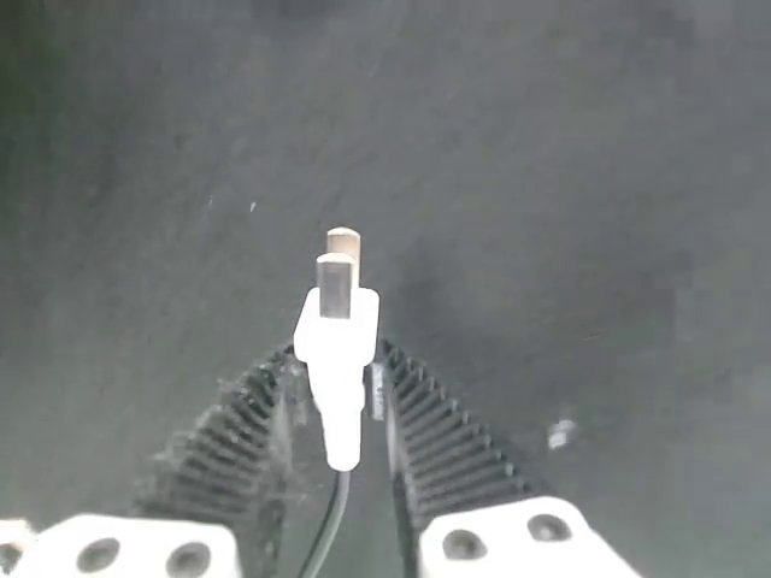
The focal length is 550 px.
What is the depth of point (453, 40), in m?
0.149
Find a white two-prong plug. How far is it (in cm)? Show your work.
Pixel: (335, 334)
Endpoints: (294, 342), (374, 354)
Size in the image = sqrt((374 - 294)^2 + (354 - 342)^2) = 81 px
True size ≈ 1.8 cm
Distance = focal length * true size / size in the image = 550 * 1.8 / 81 = 12.2 cm
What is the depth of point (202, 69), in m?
0.140
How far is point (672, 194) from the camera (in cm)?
17.3
